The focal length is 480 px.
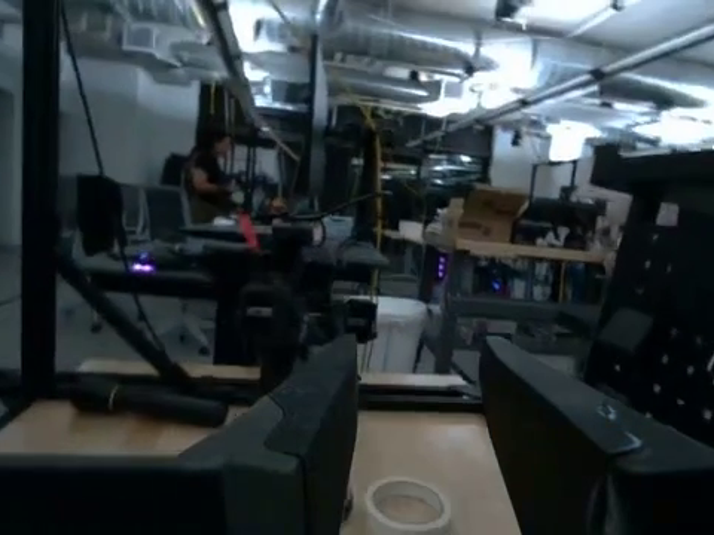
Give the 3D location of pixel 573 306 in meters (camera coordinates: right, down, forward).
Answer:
(1.142, 0.208, 2.524)

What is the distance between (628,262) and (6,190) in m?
6.058

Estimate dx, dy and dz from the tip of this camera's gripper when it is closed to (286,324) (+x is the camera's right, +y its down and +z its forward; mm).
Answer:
(-100, 51, 494)

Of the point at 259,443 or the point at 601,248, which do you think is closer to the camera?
the point at 259,443

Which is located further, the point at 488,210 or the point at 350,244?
the point at 488,210

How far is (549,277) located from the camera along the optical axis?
9.163 ft

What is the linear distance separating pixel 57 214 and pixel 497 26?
4.603m

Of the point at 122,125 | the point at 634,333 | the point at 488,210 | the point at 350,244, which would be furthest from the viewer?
the point at 122,125

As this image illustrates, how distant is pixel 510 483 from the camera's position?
3.43 inches

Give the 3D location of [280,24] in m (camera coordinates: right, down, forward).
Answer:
(-0.732, -2.330, 4.669)

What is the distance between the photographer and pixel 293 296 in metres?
0.616

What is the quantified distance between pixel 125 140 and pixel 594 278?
15.425 ft

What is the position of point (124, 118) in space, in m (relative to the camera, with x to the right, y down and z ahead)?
(-2.434, -1.564, 5.132)

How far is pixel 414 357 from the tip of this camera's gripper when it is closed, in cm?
255.1

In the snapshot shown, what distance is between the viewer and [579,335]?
2.533 meters

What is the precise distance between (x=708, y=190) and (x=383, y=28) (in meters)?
4.351

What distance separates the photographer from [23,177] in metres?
0.685

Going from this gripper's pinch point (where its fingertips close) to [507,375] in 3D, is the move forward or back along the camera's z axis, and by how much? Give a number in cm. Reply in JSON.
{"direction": "back", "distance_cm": 2.2}

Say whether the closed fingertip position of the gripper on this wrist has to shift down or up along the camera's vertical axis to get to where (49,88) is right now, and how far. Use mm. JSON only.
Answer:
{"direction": "up", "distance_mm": 266}

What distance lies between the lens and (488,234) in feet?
7.884

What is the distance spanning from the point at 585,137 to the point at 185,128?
4.345 meters

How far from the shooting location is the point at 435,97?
5.143m

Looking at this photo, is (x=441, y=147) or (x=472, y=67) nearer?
(x=472, y=67)

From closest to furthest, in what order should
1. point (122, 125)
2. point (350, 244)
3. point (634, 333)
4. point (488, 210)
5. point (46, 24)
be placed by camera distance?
point (634, 333) → point (46, 24) → point (350, 244) → point (488, 210) → point (122, 125)

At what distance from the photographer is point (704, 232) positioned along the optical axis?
0.480m

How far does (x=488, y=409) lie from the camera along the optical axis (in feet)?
0.319

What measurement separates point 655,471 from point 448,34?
192.97 inches
